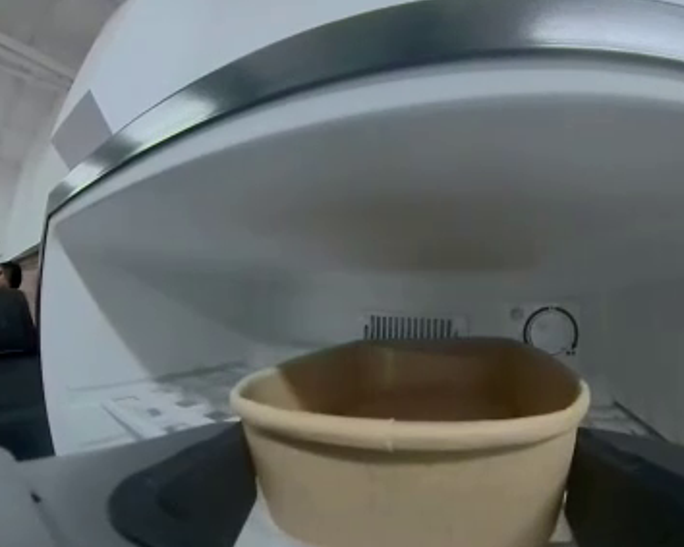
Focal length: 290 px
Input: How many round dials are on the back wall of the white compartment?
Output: One dial.
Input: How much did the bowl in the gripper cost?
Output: I can't tell the bowl's price from this photo.
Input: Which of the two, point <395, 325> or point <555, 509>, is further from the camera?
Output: Point <395, 325>
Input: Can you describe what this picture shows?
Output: A dark gripper holds a tan paper bowl in front of an open, white compartment that looks like the inside of a fridge or freezer, with a vent and a dial on its back wall.
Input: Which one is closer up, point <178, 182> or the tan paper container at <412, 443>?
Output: The tan paper container at <412, 443>
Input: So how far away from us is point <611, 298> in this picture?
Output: 0.159 m
